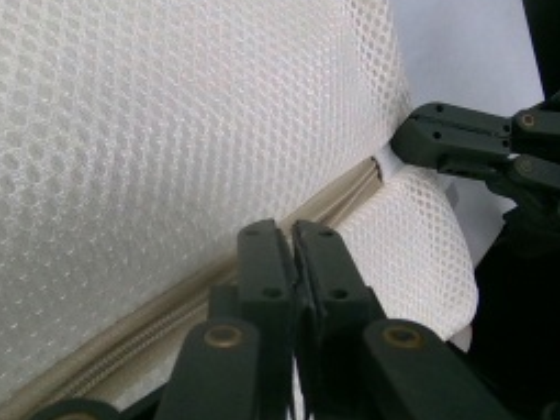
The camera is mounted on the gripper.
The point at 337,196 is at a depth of 6.6 inches.
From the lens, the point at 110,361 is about 3.9 inches away.
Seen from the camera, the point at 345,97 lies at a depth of 6.7 inches.
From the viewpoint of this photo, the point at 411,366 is 2.5 inches away.
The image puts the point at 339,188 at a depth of 6.6 inches.
